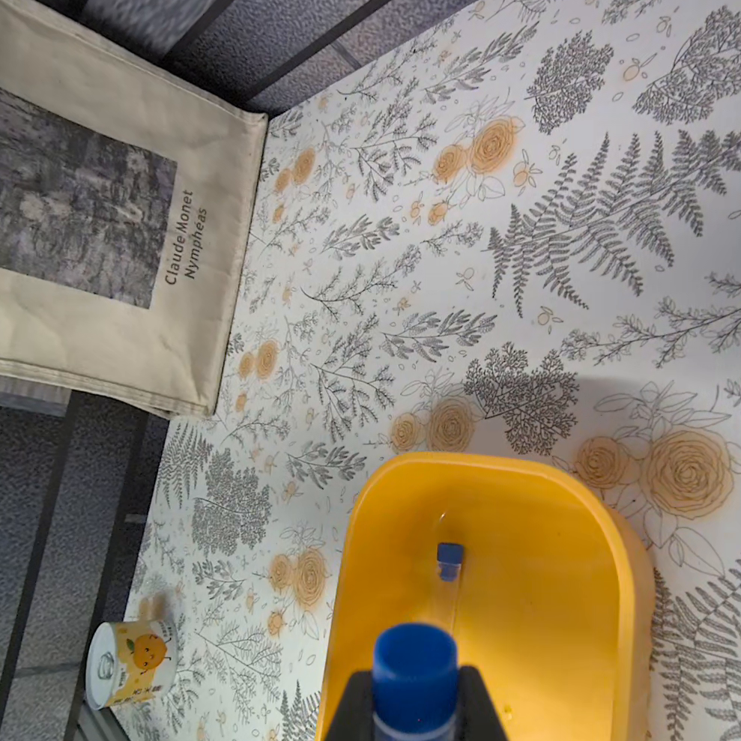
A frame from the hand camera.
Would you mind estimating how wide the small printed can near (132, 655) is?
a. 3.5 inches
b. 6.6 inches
a

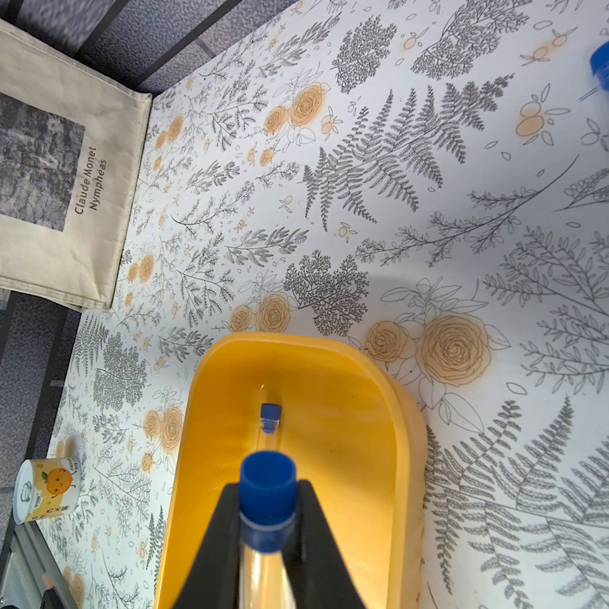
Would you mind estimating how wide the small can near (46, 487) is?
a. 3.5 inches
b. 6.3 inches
a

